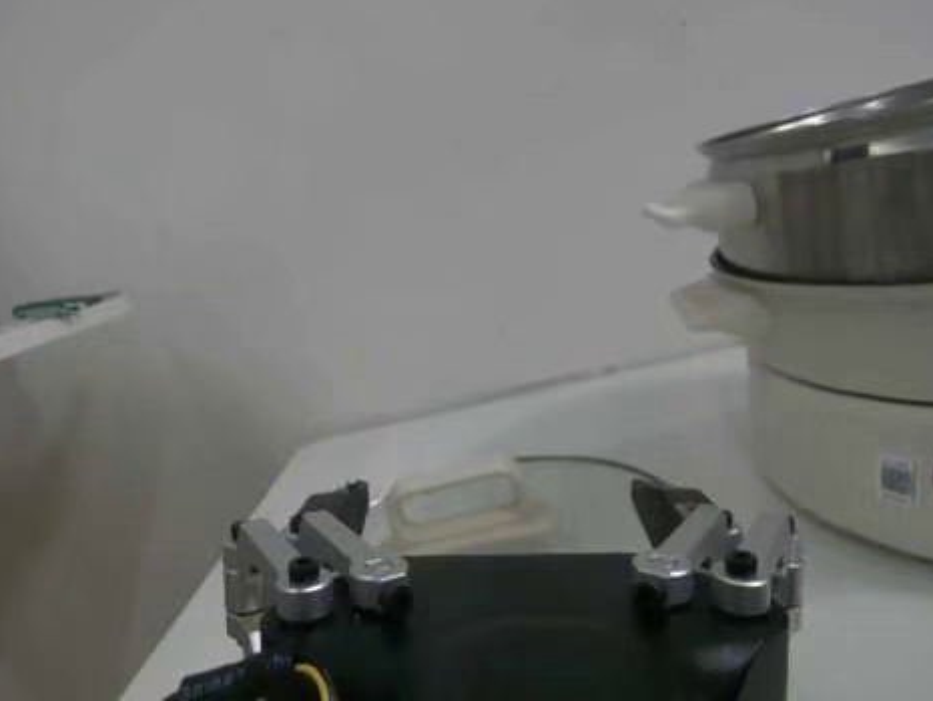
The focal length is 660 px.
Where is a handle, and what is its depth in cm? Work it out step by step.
Position in the image: (713, 207)
Edge pixels: (649, 205), (755, 205)
Apparent span = 755 - 649 = 106 px
Real span ≈ 6.0 cm
Depth = focal length * real span / apparent span = 660 * 6.0 / 106 = 37.4 cm
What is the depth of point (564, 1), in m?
0.622
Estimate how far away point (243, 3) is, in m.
0.643
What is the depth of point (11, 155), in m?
0.698
